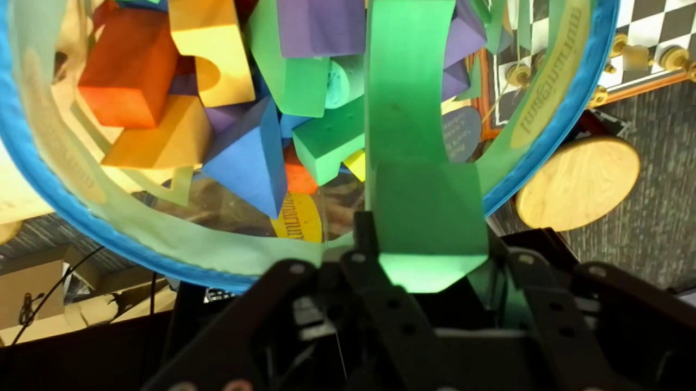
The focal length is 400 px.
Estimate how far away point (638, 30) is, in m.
0.493
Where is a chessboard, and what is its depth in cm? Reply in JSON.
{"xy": [656, 20], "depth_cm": 48.6}
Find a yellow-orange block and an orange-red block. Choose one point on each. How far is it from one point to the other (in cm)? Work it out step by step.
Yellow-orange block: at (167, 145), depth ≈ 27.7 cm
Orange-red block: at (134, 56), depth ≈ 26.1 cm
Gap in the image plane ≈ 5.9 cm
Depth gap = 27.7 − 26.1 = 1.6 cm
Straight-line distance = √(gap in the image plane² + depth gap²) = √(5.9² + 1.6²) = 6.1 cm
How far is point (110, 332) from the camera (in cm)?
101.7
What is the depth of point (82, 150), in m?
0.248
